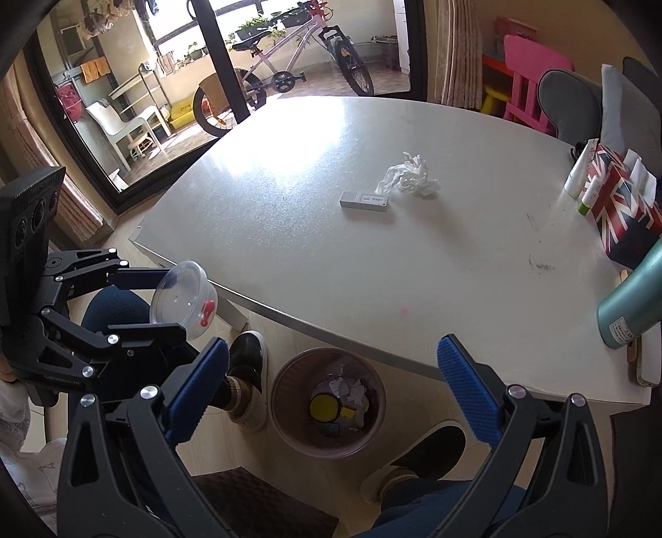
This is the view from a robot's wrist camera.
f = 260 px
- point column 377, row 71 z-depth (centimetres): 196.4
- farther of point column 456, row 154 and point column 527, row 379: point column 456, row 154
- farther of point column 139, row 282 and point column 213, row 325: point column 213, row 325
